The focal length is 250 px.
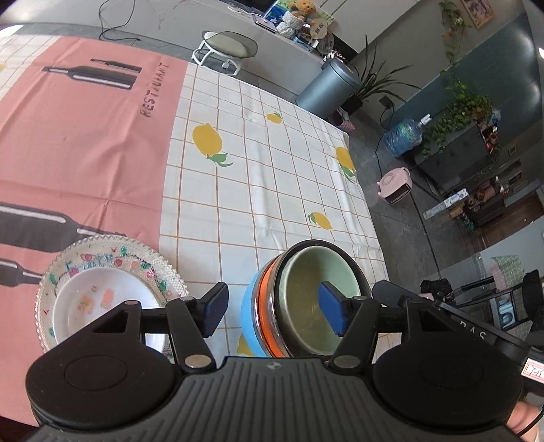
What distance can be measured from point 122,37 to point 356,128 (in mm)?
1786

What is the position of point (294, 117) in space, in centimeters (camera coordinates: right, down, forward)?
(5.0, -24.1, 52.3)

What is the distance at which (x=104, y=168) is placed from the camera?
23.3 cm

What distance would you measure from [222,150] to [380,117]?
225.6cm

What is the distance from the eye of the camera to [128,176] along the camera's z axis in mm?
247

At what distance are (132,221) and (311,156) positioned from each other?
1.177 ft

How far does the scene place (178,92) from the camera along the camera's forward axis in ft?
1.15

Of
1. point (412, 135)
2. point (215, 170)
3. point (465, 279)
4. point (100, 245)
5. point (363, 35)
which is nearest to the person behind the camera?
point (100, 245)

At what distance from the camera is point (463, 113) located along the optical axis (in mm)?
1729

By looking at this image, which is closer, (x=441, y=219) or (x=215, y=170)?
(x=215, y=170)

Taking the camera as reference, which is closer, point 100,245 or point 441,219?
point 100,245

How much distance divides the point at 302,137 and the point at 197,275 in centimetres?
36.8

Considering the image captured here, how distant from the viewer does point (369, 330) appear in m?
0.07

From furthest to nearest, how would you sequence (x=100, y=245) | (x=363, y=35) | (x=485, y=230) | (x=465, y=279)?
(x=485, y=230) > (x=465, y=279) > (x=363, y=35) > (x=100, y=245)

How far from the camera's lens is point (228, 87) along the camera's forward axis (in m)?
0.43

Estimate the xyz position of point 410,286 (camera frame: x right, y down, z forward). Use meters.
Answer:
(0.824, 0.356, 1.309)

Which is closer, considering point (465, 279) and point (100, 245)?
point (100, 245)

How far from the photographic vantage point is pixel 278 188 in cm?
38.2

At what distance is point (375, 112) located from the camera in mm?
2032

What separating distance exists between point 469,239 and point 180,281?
450.1 cm

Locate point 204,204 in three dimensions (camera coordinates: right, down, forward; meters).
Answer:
(-0.080, -0.027, 0.294)

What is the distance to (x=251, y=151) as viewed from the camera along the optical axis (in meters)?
0.38

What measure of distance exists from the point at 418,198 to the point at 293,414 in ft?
8.35
